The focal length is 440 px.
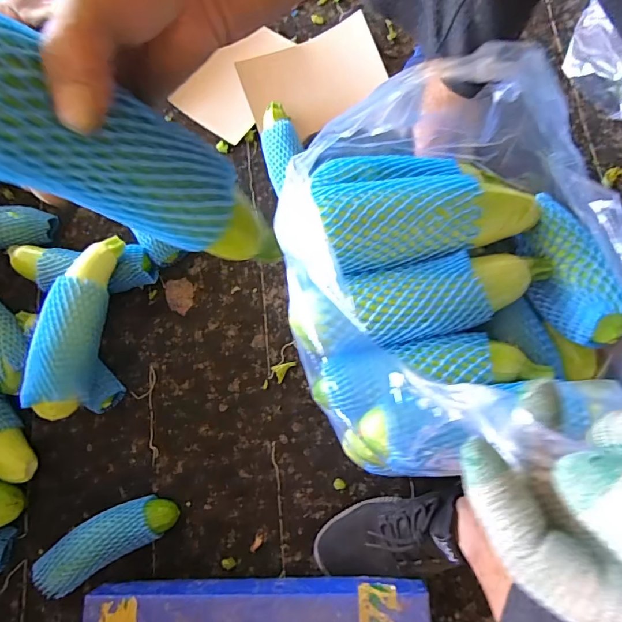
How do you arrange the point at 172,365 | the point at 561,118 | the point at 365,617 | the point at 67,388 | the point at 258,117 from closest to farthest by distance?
the point at 561,118 < the point at 365,617 < the point at 67,388 < the point at 172,365 < the point at 258,117

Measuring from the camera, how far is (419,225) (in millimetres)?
407

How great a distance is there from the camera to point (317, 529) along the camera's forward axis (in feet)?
1.981

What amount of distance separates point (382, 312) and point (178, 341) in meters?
0.376

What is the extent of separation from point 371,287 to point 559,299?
196 millimetres

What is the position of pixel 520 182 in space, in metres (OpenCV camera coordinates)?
(0.237, -0.146, 0.493)

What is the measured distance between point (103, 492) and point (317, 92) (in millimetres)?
716

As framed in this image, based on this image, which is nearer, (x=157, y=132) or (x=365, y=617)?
(x=157, y=132)

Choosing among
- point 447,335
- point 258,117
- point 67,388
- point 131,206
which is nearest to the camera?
point 131,206

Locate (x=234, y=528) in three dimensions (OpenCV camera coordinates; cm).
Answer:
(-10.7, 30.3, 61.0)

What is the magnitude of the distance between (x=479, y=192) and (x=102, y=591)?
61.5 centimetres

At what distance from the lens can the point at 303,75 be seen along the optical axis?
735 mm

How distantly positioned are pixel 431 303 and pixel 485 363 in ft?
0.240

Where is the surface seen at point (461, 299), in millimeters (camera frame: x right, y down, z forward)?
(142, -11, 410)

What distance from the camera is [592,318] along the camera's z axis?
0.417 m

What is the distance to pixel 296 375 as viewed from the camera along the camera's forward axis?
0.651 m

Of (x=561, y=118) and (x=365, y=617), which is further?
(x=365, y=617)

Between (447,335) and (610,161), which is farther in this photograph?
(610,161)

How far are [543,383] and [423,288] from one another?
0.228 m

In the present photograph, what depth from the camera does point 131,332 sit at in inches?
26.58

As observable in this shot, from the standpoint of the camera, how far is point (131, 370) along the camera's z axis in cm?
66.2

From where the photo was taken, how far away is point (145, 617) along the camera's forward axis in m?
0.503

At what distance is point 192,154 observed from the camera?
270mm
